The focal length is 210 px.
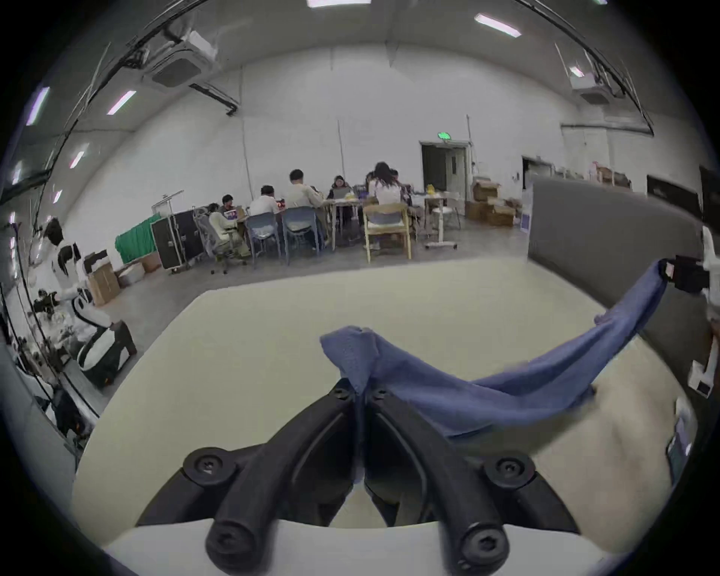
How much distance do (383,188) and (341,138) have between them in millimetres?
3531

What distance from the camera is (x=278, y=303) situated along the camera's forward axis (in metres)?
0.88

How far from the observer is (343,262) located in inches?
110.13

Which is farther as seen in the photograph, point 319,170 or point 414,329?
point 319,170

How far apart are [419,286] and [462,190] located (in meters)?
6.27

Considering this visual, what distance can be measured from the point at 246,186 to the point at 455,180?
20.207ft

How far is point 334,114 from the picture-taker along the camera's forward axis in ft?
13.97

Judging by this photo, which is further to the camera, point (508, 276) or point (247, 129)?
point (247, 129)

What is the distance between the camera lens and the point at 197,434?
12.79 inches

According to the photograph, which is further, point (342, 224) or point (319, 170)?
point (319, 170)

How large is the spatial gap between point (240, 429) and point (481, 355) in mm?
611

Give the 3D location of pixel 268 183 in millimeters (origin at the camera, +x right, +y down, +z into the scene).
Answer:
(-2465, -2854, 4959)

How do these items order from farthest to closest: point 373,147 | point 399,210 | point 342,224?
point 373,147, point 342,224, point 399,210

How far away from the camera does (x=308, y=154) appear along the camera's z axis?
4714 mm

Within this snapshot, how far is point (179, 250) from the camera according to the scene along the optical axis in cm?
356.3

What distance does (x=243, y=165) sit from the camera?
4.65 m

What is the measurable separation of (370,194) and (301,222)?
97.5cm

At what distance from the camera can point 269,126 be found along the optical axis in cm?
424.4

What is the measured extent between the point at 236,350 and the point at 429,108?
6.67 metres

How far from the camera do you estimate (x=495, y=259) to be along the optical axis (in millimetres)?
1063

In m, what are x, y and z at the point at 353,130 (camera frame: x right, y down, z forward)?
(-0.167, -4.078, 4.500)

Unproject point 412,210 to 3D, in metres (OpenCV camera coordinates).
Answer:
(0.843, -1.270, 3.252)

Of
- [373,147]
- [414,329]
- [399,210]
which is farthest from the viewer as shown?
[373,147]
